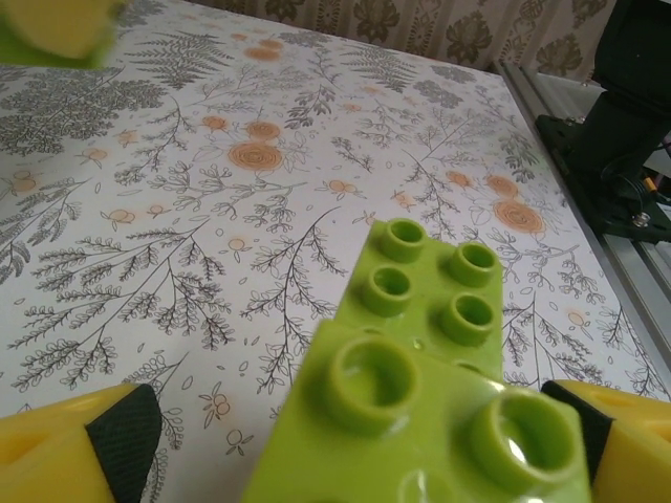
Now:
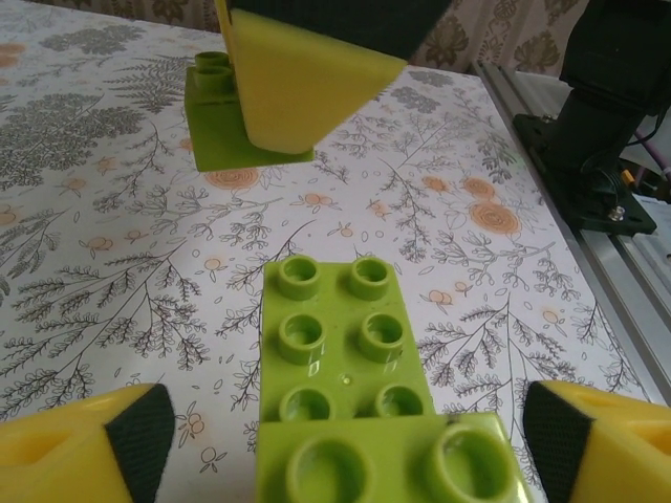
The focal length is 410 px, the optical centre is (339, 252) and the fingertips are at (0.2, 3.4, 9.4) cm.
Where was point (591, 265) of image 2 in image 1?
[615, 270]
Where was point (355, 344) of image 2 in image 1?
[436, 322]
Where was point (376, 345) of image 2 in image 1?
[461, 322]
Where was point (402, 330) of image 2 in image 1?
[491, 316]
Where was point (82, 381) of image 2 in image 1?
[104, 355]
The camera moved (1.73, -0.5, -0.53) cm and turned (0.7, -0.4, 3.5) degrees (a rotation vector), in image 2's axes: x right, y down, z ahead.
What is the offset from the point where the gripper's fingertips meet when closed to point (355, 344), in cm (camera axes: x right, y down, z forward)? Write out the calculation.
Same point in image 1: (436, 322)
Lens distortion: small
Corrected for the turn = (436, 322) rotated by (-0.7, 0.4, -3.5) degrees = (443, 321)
Shift in x = 443 - 355 = 88 px
Pixels from centre = 443 - 339 = 104 px
Depth = (focal length * move right - pixels from centre * move ahead) / shift = (410 * 1.73 - 104 * (-0.53)) / 88 = (709.3 - (-55.12)) / 88 = 764.42 / 88 = 8.7 cm
Right of the camera = (x - centre x) * depth / focal length = (355 - 339) * 8.7 / 410 = 0.3 cm
Down from the camera = (y - centre y) * depth / focal length = (344 - 252) * 8.7 / 410 = 2.0 cm
From the fingertips = (right, down, depth) - fingertips = (0.3, 2.0, 8.7) - (0.2, 3.4, 9.4) = (0.1, -1.4, -0.7) cm
Between the fingers? maybe
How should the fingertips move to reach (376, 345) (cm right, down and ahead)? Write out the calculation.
Same point in image 1: (461, 322)
Lens distortion: small
Corrected for the turn = (461, 322) rotated by (-0.7, 0.4, -3.5) degrees = (469, 320)
Shift in x = 469 - 376 = 93 px
Pixels from centre = 469 - 339 = 130 px
Depth = (focal length * move right - pixels from centre * move ahead) / shift = (410 * 1.73 - 130 * (-0.53)) / 93 = (709.3 - (-68.9)) / 93 = 778.2 / 93 = 8.4 cm
Right of the camera = (x - centre x) * depth / focal length = (376 - 339) * 8.4 / 410 = 0.8 cm
Down from the camera = (y - centre y) * depth / focal length = (345 - 252) * 8.4 / 410 = 1.9 cm
From the fingertips = (right, down, depth) - fingertips = (0.8, 1.9, 8.4) - (0.2, 3.4, 9.4) = (0.6, -1.5, -1.0) cm
Between the fingers? maybe
